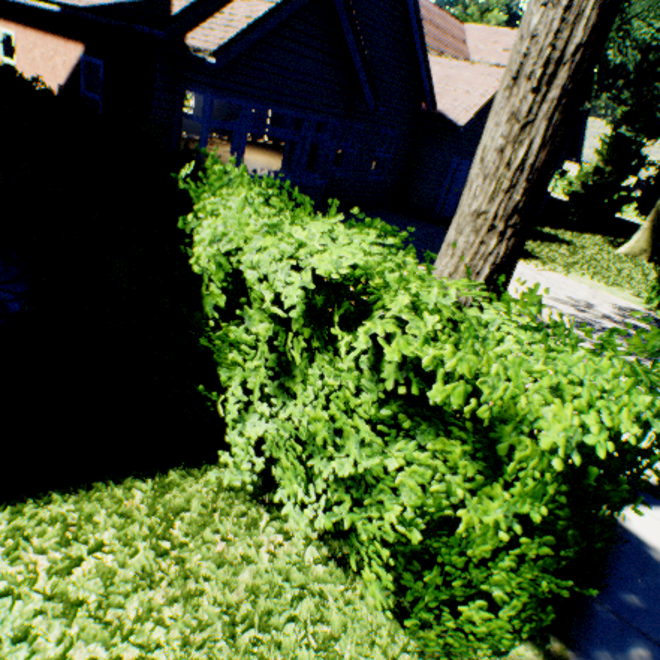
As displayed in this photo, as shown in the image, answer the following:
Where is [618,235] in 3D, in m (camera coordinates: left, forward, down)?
(-16.88, 28.92, -5.48)

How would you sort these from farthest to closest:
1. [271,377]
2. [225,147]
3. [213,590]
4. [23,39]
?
[225,147], [23,39], [271,377], [213,590]

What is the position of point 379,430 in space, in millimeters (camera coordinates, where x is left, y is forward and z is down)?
(-321, 3169, 669)

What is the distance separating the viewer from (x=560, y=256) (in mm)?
17591

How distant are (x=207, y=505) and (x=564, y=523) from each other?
250 centimetres

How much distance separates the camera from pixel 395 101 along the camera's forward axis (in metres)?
15.6

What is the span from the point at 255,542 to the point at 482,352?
7.36 feet

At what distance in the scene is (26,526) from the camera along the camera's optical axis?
125 inches

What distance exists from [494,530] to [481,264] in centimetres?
179

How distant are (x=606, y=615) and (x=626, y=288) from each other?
1422cm

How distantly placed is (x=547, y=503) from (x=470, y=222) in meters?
1.97

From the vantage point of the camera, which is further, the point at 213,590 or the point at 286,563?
the point at 286,563

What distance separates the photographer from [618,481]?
2.35m

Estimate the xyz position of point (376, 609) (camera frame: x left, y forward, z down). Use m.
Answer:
(-0.32, 3.29, 1.95)

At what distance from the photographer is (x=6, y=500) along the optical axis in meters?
3.25

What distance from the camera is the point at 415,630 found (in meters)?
3.07

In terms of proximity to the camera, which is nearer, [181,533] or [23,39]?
[181,533]

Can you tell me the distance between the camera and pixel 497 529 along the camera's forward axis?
2.79m

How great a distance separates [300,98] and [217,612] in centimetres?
1080

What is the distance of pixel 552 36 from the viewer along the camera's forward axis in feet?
9.58

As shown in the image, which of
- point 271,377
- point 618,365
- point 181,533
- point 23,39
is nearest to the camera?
point 618,365

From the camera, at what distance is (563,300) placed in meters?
12.4

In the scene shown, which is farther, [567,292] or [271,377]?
[567,292]
